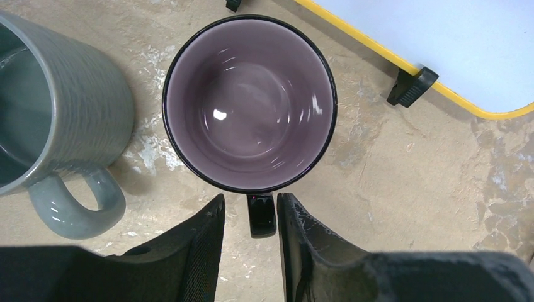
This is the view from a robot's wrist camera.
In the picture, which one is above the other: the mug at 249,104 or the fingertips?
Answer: The mug at 249,104.
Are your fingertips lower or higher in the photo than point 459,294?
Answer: Higher.
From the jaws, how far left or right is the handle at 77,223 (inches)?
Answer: Left by 3.7 inches.
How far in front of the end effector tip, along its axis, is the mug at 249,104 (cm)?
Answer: Roughly 5.0 centimetres.
